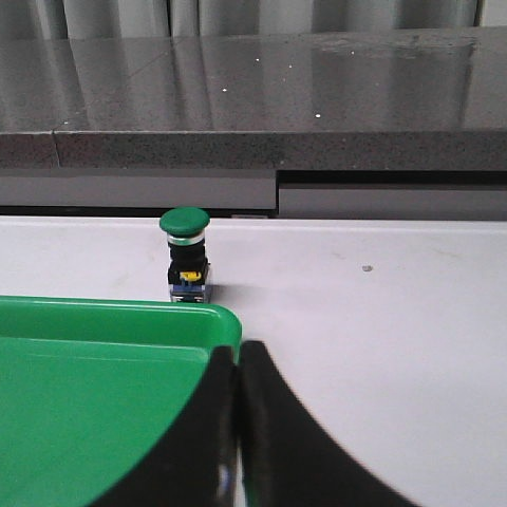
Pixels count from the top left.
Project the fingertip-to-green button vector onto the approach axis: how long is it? 10.7 in
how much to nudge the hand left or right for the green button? left: 1.6 in
